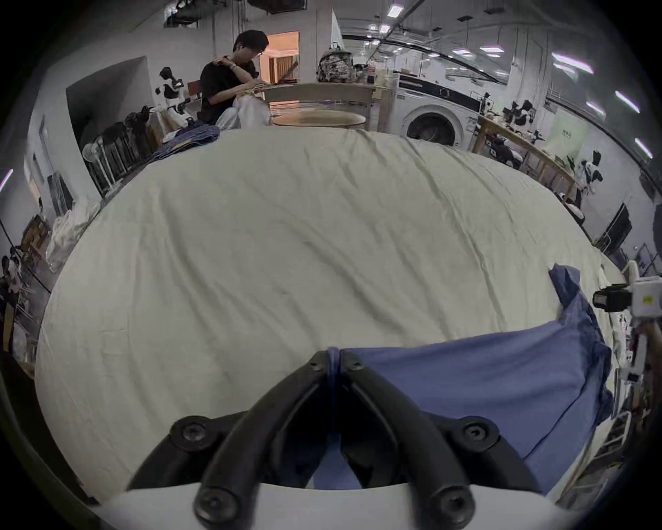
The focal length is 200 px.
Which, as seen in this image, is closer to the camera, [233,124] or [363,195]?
[363,195]

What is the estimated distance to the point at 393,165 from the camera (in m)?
0.408

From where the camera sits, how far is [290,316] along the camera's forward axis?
18.6 centimetres

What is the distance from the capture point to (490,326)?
0.184 m

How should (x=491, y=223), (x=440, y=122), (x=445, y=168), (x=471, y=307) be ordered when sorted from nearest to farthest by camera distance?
1. (x=471, y=307)
2. (x=491, y=223)
3. (x=445, y=168)
4. (x=440, y=122)

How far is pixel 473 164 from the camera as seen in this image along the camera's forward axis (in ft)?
1.652

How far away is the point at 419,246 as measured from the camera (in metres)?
0.253

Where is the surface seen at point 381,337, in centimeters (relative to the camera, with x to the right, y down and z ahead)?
(4.9, 7.0, 17.8)

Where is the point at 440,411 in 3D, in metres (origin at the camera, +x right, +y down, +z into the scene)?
(0.098, 0.131, 0.126)

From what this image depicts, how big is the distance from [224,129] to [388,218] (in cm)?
144.2

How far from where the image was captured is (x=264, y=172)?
0.357 meters

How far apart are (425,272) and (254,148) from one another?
0.514 metres

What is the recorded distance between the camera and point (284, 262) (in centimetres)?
22.4

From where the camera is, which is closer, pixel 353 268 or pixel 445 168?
pixel 353 268

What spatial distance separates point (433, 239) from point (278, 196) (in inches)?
9.85

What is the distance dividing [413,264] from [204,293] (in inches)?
9.92

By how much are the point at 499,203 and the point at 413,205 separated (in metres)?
0.291

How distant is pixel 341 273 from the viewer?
0.219 meters

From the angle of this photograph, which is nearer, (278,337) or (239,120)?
(278,337)

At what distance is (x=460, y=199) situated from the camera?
341 mm

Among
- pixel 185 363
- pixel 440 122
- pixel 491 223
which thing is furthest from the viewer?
pixel 440 122

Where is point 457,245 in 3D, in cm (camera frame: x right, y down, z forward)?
(19.1, -3.0, 25.9)

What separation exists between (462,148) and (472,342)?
1.465m
